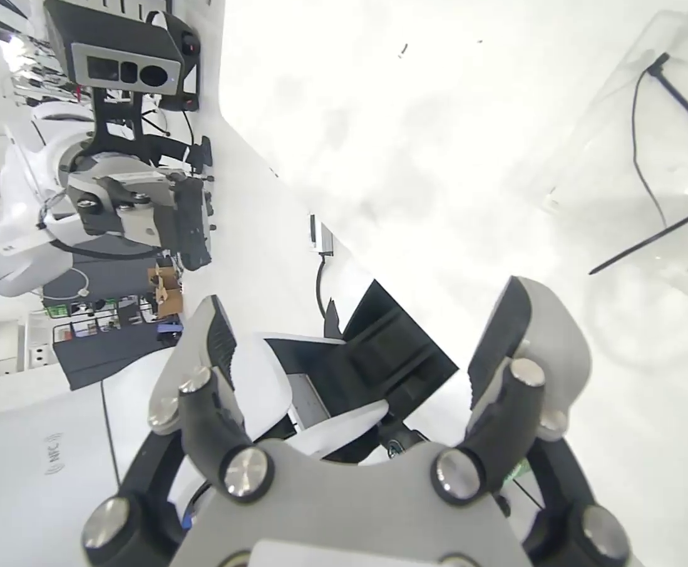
From the camera, how far is pixel (617, 86) (cm)?

around 15.3 centimetres

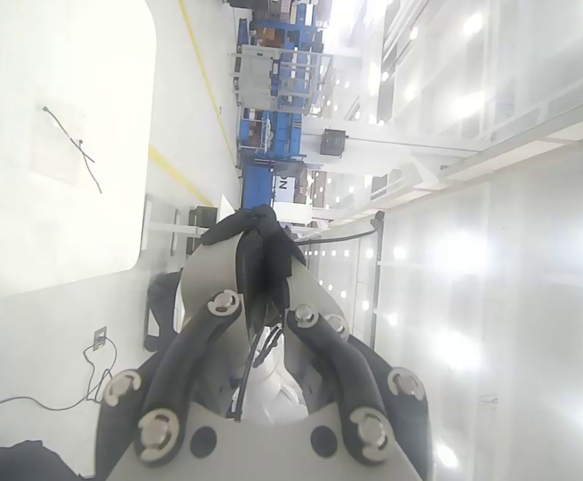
From the camera, how far is pixel (468, 443) (cm)?

around 438.4 centimetres

